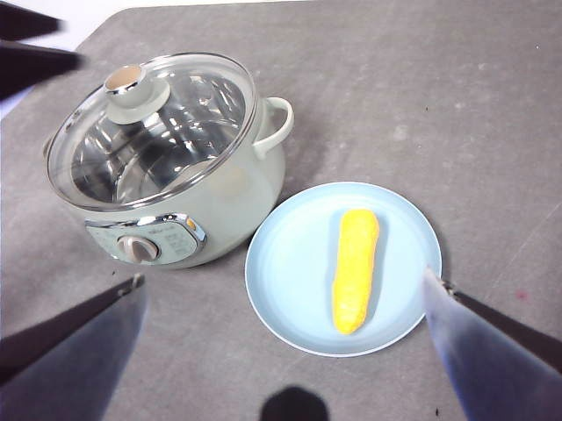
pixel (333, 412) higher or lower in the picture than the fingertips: Lower.
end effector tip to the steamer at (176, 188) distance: 0.253 metres.
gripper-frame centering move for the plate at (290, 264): 0.003 metres right; 0.143 metres down.
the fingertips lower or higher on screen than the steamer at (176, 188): Lower.
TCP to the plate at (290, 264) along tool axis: 0.270 metres.
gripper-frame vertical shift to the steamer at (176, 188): 0.040 metres down.
